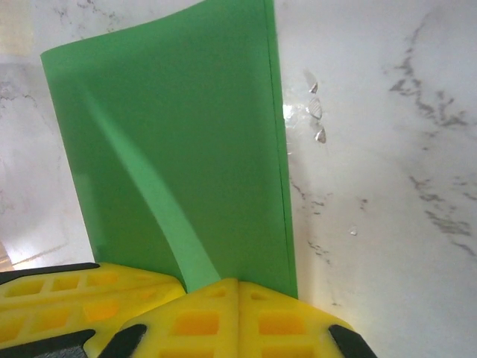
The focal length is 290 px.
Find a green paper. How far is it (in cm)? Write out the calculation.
Pixel: (168, 102)
Edges: (157, 21), (178, 278)
Span in the image = √((178 - 157)² + (278 - 21)²) = 258 px
Physical span ≈ 8.6 cm
Depth = focal length · physical span / span in the image = 290 · 8.6 / 258 = 9.7 cm
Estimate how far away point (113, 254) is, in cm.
13.3
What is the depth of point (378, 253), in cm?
6.2
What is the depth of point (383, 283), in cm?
6.3
